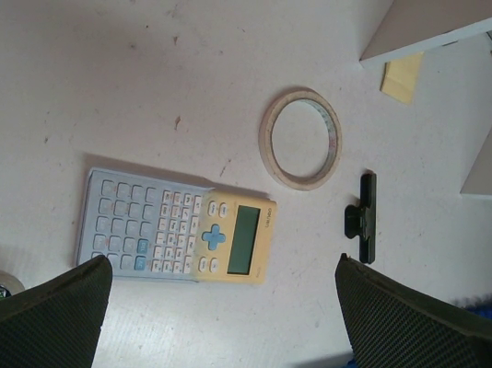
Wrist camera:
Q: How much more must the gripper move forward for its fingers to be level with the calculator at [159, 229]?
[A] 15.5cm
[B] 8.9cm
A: B
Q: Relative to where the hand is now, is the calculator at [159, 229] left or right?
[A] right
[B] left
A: B
